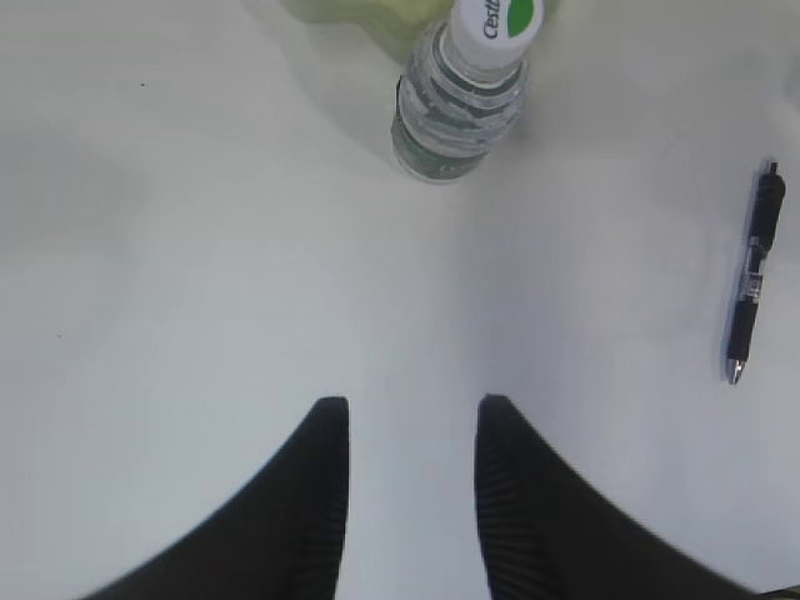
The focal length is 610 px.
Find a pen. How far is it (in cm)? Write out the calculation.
Location: (770, 193)
Edge pixels: (732, 384), (776, 163)
Apparent span = √((776 − 732)² + (384 − 163)²) = 225 px
Real span ≈ 14.9 cm
Depth = focal length × real span / apparent span = 610 × 14.9 / 225 = 40.4 cm
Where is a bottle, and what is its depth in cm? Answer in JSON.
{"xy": [463, 84], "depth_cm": 25.6}
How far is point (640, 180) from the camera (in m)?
0.406
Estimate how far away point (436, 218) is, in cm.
39.6
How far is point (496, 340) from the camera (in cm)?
39.5
